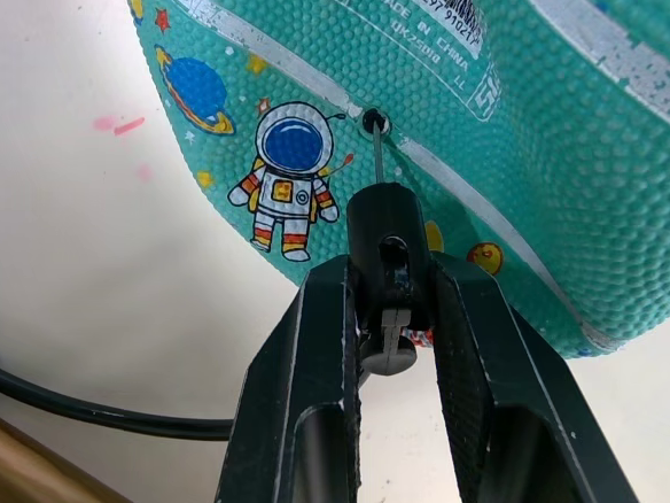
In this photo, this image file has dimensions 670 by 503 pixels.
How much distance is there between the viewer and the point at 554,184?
0.078 metres

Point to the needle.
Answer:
[378,159]

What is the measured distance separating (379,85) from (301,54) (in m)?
0.020

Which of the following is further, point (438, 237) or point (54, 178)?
point (54, 178)

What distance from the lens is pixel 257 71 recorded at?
0.357 feet

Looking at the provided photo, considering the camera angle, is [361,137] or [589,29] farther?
[361,137]

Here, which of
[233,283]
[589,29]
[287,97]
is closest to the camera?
[589,29]

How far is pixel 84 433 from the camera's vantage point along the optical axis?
19.4cm

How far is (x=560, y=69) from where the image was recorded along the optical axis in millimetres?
66

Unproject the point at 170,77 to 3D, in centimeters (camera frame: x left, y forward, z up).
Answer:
(4.2, 11.3, 4.4)

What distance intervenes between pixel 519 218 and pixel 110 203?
17.8 cm

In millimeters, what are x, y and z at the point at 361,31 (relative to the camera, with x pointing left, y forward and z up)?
(-6, 104, 52)

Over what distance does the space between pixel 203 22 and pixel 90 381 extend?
0.162 m

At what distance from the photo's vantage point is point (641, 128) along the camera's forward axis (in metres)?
0.062

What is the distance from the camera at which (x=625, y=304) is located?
80mm

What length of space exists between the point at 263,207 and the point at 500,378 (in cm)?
8.1

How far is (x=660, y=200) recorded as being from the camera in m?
0.065

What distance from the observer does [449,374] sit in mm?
81
